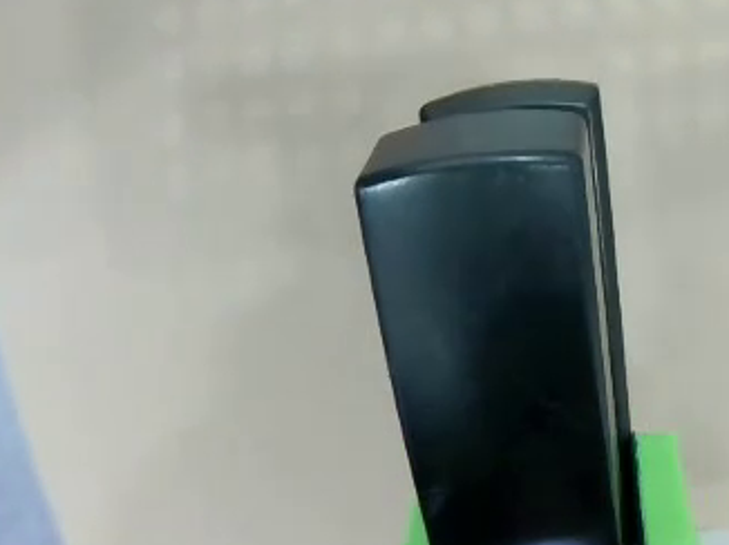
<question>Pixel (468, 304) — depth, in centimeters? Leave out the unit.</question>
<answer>9.9</answer>
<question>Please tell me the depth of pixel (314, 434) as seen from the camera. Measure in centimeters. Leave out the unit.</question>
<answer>23.2</answer>
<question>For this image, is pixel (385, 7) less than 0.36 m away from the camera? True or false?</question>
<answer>true</answer>
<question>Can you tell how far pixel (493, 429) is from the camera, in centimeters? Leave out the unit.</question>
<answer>10.4</answer>
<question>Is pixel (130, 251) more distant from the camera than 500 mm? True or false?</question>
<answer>false</answer>
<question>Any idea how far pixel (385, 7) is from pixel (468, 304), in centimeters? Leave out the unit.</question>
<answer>12.5</answer>
